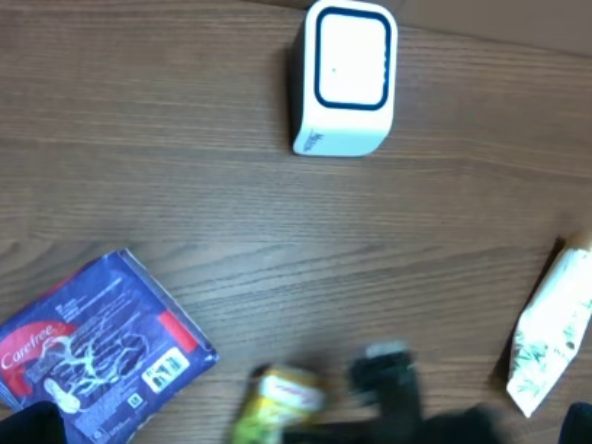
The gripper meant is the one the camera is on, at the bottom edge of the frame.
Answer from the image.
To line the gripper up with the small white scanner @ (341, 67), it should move 3.2 centimetres right and 4.4 centimetres up.
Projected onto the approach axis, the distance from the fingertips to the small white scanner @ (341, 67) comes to 38.4 centimetres.
